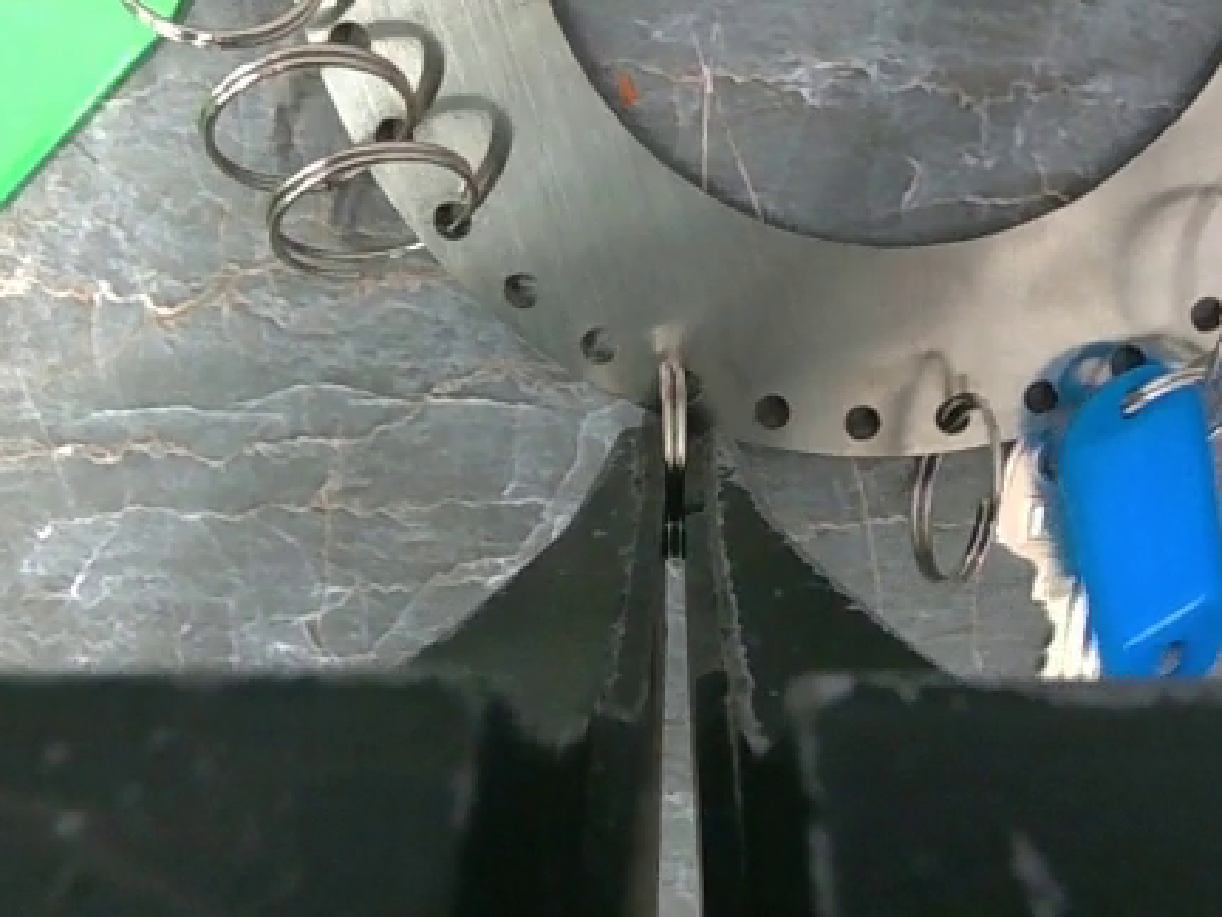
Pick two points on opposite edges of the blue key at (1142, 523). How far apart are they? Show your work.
Actual span ≈ 2.0 cm
Edge pixels: (1060, 536), (1219, 512)
Span in the image = √((1219 - 1060)² + (536 - 512)²) = 161 px
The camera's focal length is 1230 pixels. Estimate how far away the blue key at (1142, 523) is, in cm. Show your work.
Distance = focal length × actual span / span in the image = 1230 × 2.0 / 161 = 15.3 cm
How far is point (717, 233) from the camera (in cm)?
14.5
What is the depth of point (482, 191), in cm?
14.2
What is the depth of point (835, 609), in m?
0.091
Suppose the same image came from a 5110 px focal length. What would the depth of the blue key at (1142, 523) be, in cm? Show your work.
Distance = focal length × actual span / span in the image = 5110 × 2.0 / 161 = 63.5 cm
